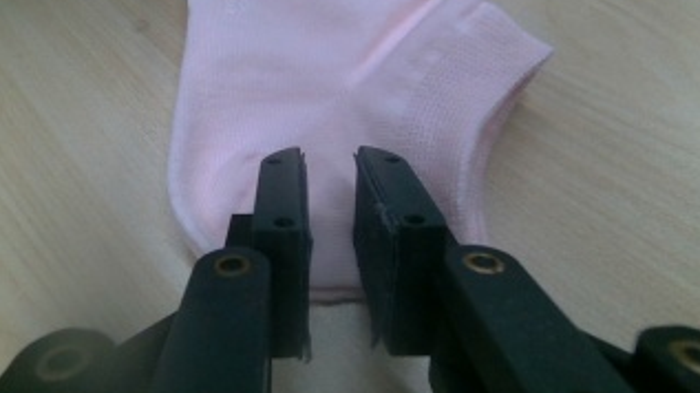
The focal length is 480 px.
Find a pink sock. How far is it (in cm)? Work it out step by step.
Position in the image: (343, 60)
Edges: (181, 87), (510, 107)
Apparent span = √((510 − 181)² + (107 − 87)²) = 330 px
Physical span ≈ 8.3 cm
Distance = focal length × physical span / apparent span = 480 × 8.3 / 330 = 12.1 cm
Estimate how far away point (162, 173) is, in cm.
12.6
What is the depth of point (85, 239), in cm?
11.9
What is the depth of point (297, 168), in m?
0.09
